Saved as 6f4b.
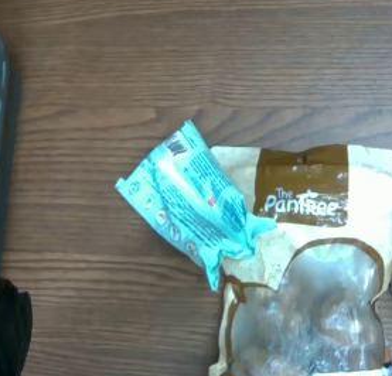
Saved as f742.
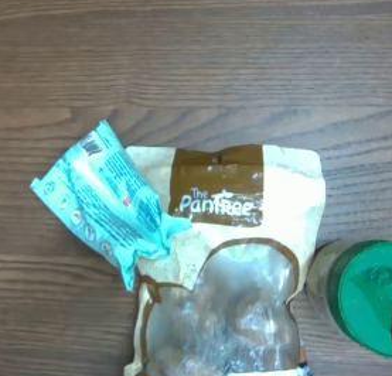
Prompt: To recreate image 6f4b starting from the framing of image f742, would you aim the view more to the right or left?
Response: left

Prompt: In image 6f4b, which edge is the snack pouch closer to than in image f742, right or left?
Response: right

